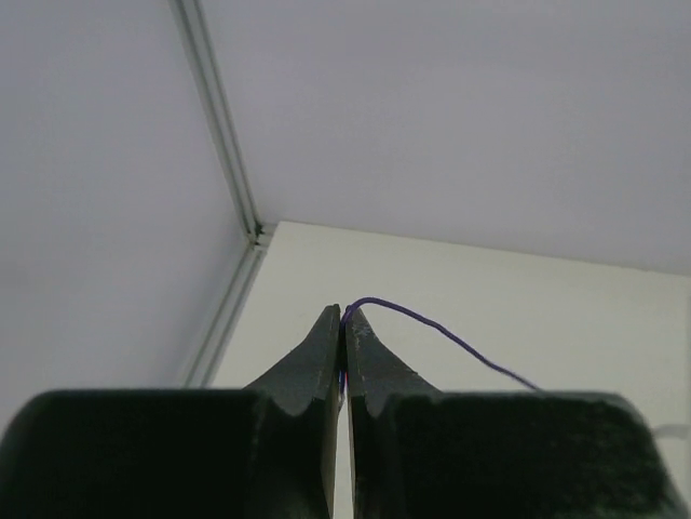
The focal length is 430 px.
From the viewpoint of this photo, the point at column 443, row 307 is 72.9cm away.
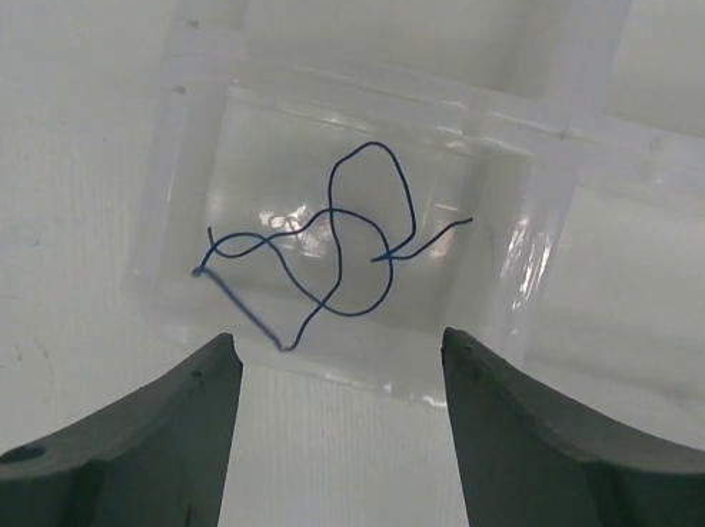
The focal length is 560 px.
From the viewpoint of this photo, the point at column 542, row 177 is 22.4cm away.
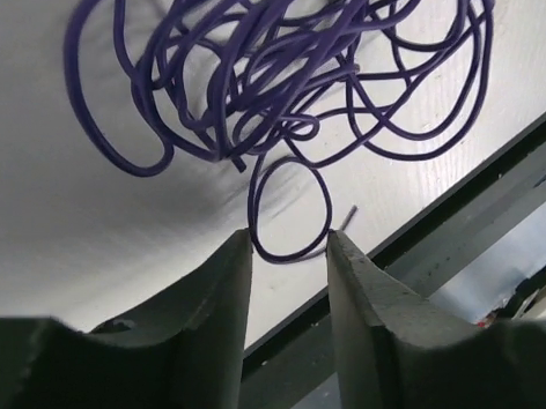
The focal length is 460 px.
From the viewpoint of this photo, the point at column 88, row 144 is 10.4cm away.
